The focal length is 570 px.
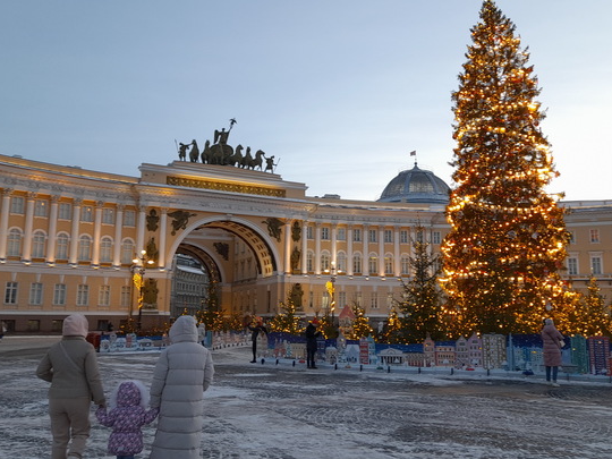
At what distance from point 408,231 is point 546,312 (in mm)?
41365

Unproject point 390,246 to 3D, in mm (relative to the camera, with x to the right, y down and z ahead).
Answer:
(9480, 1905, 62928)

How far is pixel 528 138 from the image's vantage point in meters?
23.2

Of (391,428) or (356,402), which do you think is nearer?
(391,428)

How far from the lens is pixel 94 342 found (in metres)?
24.7

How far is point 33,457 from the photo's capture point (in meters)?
7.63

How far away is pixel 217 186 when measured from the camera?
54620mm

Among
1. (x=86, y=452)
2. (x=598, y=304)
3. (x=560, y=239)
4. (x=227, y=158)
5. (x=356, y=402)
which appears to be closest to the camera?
(x=86, y=452)

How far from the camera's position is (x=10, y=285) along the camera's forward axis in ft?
151

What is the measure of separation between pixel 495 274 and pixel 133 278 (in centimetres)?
3564

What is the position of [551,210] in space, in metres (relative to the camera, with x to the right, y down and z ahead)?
(10.01, -0.79, 22.53)

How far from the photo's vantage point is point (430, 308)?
77.9 feet

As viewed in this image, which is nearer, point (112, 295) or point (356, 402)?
point (356, 402)

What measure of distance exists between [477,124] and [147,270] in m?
35.1

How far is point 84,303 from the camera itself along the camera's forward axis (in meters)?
49.1

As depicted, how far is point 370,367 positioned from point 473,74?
1326 centimetres

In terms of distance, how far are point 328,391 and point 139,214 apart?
40375mm

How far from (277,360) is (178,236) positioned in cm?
3056

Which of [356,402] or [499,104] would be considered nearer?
[356,402]

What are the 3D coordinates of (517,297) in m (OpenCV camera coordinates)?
(8.43, 2.71, 22.09)

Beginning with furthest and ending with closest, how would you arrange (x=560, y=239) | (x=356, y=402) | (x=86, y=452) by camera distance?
(x=560, y=239) > (x=356, y=402) > (x=86, y=452)

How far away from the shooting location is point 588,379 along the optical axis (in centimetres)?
1735

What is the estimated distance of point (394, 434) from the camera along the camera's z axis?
29.4ft
